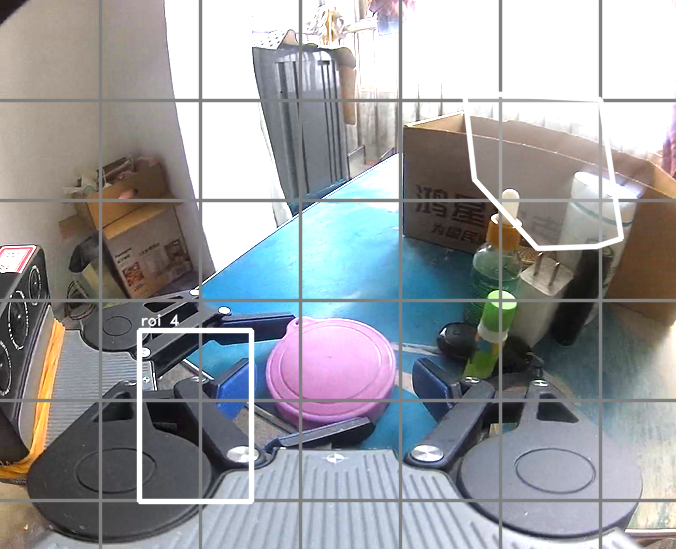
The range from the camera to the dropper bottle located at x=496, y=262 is 164 mm.
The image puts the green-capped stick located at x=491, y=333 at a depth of 138 mm.
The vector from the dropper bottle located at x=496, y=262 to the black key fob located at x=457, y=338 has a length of 51 mm.
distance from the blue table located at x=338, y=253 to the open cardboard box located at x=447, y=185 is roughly 120 mm
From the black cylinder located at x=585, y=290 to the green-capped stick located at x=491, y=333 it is 88 mm.
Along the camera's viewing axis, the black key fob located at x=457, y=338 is 179 mm out.
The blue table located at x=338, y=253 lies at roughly 299 mm from the camera.
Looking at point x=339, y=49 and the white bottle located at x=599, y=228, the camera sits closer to the white bottle located at x=599, y=228.
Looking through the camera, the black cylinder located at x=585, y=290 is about 154 mm away.
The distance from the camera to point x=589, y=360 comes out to 162 mm.
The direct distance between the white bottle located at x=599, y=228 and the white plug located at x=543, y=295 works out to 62 mm.
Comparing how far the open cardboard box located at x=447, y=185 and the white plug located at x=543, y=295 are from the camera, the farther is the open cardboard box.
